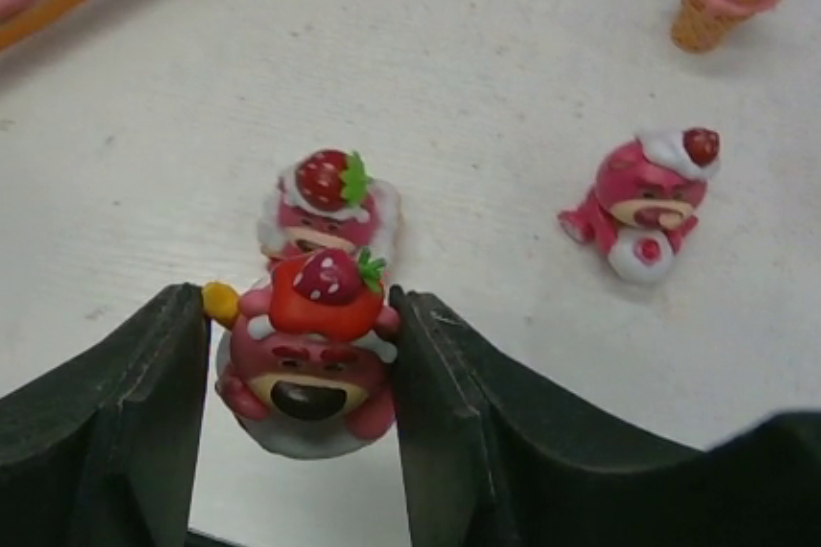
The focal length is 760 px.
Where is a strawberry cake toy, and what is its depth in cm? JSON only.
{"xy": [649, 189], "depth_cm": 25.6}
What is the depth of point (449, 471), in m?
0.091
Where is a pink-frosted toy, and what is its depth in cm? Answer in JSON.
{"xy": [327, 204], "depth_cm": 25.1}
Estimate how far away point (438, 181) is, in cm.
31.8
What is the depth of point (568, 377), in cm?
28.3
